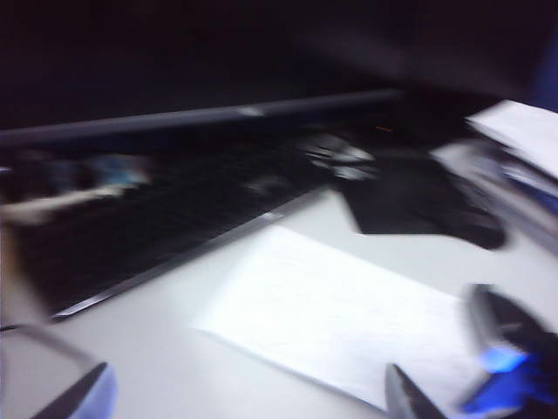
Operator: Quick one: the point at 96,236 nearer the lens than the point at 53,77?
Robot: no
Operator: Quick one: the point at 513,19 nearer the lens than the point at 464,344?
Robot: no
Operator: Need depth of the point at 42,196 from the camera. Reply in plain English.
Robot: It's 19.5in away.
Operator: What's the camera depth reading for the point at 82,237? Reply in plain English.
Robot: Roughly 17.6in.
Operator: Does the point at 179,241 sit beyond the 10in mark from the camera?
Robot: yes
